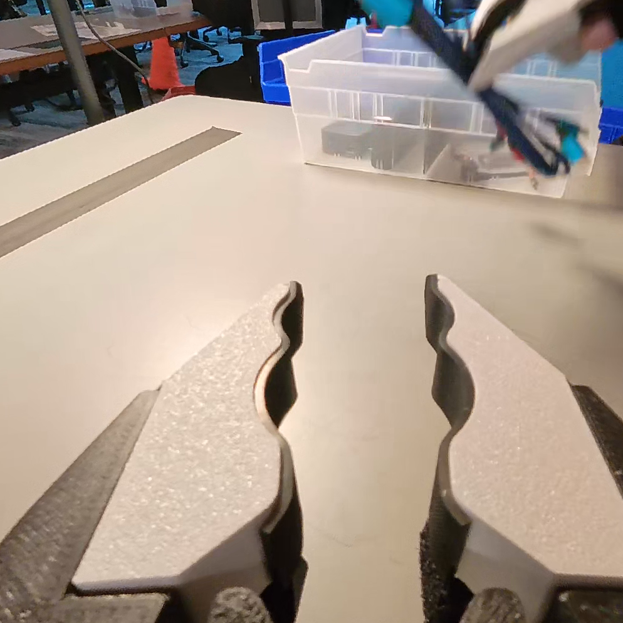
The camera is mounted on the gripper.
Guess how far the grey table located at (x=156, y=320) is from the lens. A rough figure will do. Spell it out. thirty-four centimetres
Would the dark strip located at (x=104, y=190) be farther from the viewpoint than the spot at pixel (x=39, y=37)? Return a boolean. false
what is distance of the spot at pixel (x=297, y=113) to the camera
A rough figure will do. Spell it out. fifty-two centimetres
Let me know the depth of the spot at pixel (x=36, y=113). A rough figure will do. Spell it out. three hundred ninety-six centimetres
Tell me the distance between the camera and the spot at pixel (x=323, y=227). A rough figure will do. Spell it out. forty-three centimetres
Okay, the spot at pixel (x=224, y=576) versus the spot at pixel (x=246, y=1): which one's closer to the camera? the spot at pixel (x=224, y=576)
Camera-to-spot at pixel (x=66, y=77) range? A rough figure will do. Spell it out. one hundred ninety-eight centimetres
